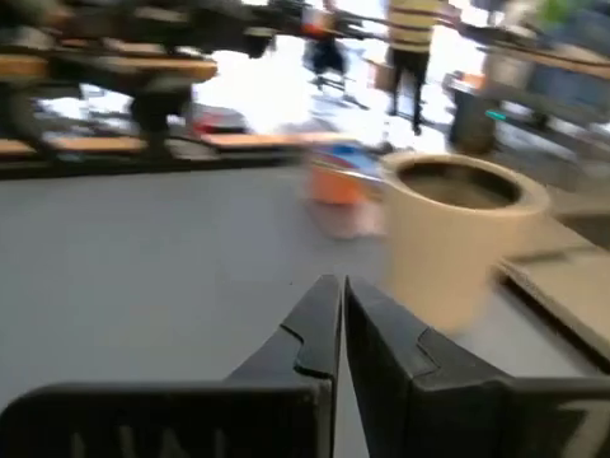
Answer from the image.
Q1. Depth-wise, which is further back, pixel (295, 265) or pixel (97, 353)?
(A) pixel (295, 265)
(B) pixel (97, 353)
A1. A

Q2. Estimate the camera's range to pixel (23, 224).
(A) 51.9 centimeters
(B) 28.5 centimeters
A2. A

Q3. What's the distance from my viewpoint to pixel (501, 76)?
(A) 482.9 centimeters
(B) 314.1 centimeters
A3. B

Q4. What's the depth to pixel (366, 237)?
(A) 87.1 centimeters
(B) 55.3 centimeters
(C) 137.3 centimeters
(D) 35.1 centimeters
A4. B

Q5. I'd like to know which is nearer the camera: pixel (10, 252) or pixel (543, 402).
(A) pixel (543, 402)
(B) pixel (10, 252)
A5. A

